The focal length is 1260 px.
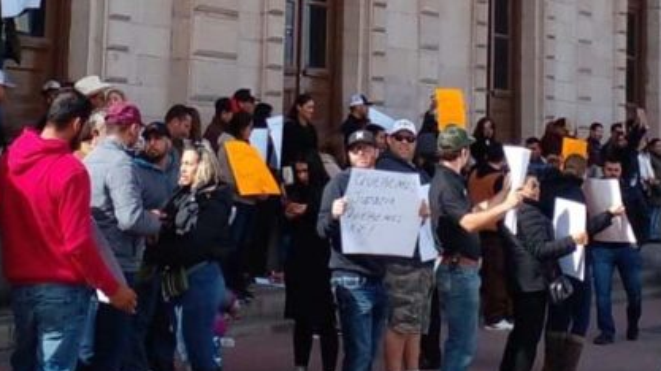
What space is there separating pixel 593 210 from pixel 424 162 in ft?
9.46

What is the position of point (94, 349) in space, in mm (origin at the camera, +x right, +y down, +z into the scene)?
(-1286, 903, 7219)

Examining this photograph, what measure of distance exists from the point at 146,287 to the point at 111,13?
5.71 meters

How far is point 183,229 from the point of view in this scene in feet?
24.1

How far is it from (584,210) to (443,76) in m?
7.98

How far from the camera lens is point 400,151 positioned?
8489 mm

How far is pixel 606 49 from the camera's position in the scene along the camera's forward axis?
21.1m

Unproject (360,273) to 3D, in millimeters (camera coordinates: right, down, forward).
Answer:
(193, 553, 8000)

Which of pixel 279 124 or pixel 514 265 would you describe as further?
pixel 279 124

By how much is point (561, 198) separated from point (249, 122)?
3319 millimetres

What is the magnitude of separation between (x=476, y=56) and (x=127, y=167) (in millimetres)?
11407

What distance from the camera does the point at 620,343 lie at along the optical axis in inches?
525

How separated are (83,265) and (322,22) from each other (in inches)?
401

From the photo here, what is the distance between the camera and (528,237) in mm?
9262

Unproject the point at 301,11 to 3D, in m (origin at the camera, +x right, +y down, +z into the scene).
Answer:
(-0.34, -2.15, 15.81)

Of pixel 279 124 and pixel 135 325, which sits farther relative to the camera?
pixel 279 124

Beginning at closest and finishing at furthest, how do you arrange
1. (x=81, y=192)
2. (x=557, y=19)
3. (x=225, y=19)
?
(x=81, y=192) < (x=225, y=19) < (x=557, y=19)

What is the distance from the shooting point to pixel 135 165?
7.70 m

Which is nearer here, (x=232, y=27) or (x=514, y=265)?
(x=514, y=265)

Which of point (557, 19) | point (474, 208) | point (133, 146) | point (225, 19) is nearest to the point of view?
point (133, 146)

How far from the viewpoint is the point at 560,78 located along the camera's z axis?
783 inches

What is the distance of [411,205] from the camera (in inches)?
320

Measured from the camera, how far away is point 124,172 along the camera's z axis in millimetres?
7256
